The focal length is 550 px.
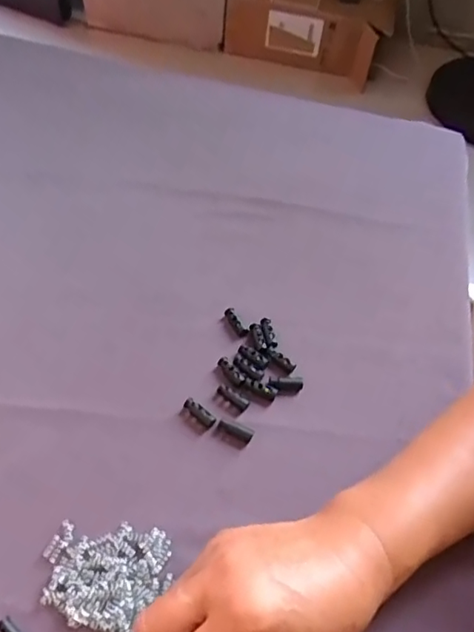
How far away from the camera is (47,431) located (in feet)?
1.209

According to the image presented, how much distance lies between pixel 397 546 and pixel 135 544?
150mm

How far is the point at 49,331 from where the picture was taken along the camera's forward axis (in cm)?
41.3

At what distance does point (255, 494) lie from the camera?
1.158 ft

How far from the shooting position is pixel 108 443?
36.8cm

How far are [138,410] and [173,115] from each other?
0.325m

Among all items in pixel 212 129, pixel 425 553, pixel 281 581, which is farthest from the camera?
pixel 212 129

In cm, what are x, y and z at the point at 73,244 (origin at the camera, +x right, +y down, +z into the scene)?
(-13.9, -6.1, 46.8)

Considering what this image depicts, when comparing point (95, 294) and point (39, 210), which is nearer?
point (95, 294)

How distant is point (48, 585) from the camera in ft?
1.015

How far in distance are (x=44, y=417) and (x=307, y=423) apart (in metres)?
0.182

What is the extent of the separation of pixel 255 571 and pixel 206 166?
0.396 meters

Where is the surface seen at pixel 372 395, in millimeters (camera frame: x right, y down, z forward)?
(101, 59, 408)

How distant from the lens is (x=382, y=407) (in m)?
0.403

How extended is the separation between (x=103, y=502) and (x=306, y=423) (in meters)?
0.146

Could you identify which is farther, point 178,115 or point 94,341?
point 178,115

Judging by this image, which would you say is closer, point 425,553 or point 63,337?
point 425,553

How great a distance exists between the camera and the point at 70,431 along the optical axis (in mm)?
370

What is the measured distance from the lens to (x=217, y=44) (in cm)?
195.5

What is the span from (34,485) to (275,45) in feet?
6.372

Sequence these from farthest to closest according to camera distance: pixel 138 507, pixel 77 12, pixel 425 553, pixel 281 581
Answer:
pixel 77 12
pixel 138 507
pixel 425 553
pixel 281 581

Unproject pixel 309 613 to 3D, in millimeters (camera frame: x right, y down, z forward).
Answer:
(34, 140, 256)

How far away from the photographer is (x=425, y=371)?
1.398 feet
